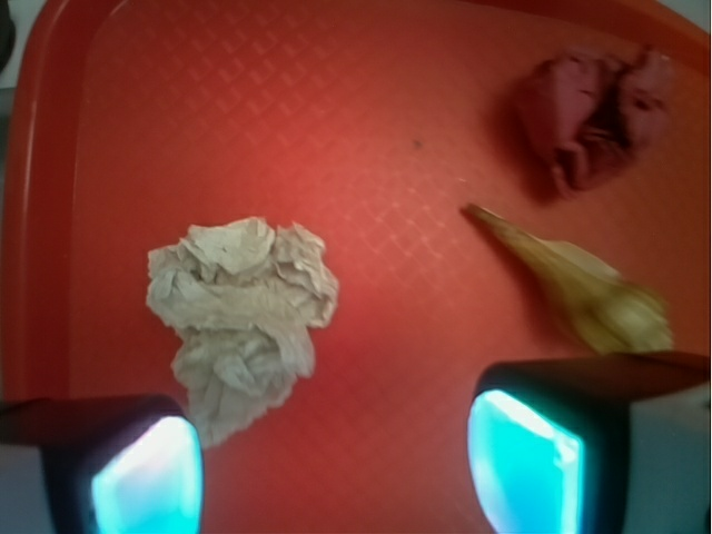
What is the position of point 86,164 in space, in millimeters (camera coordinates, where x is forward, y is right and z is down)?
(127, -91, -39)

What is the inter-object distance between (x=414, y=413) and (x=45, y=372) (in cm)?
13.3

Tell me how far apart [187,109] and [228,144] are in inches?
0.77

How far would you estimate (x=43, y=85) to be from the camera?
0.113m

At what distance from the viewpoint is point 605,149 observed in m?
0.107

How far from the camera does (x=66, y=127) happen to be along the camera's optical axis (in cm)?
12.2

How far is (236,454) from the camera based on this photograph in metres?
0.134

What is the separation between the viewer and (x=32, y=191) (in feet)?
0.375

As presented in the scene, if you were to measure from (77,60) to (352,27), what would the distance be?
0.330ft

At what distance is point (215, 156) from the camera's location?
5.10 inches

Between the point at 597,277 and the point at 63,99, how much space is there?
0.625 feet

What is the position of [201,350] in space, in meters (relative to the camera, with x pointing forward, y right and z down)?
(0.112, -0.042, 0.024)

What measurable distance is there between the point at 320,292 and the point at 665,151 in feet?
0.507

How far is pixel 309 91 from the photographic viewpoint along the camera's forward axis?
13.0cm

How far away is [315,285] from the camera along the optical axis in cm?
12.0

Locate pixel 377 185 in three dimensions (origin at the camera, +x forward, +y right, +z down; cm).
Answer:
(13.3, 1.4, -3.2)

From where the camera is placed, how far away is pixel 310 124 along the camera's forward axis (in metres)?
0.131

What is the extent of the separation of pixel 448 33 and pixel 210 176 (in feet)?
0.337
